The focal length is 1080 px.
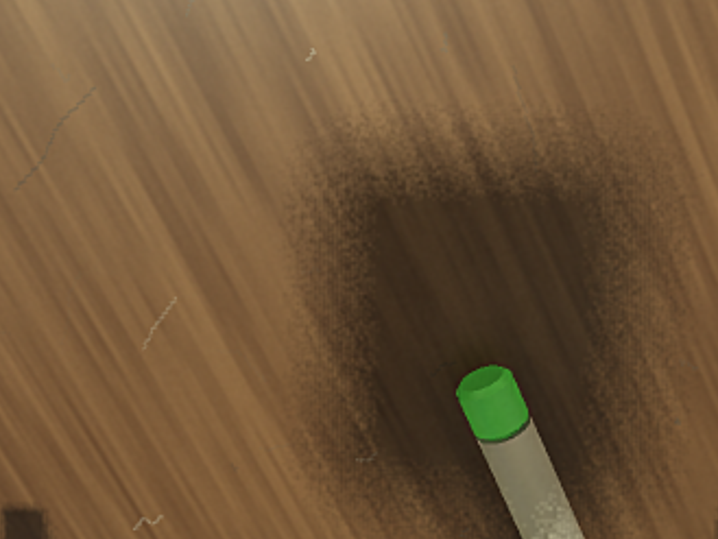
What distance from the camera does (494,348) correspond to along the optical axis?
0.167 meters

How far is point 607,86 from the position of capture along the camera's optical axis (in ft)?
0.508

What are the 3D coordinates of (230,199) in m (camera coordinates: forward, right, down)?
(0.158, -0.019, -0.010)

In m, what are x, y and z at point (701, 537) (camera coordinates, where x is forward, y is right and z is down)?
(0.179, 0.056, 0.044)

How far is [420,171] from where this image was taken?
0.517 ft

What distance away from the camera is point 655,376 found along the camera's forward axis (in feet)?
0.556

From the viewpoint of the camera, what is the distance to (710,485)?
17.6 centimetres

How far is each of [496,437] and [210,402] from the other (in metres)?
0.044

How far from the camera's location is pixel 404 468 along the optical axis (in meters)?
0.173

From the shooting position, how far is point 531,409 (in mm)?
170

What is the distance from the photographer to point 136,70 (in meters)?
0.151

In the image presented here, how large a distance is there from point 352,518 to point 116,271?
55 millimetres
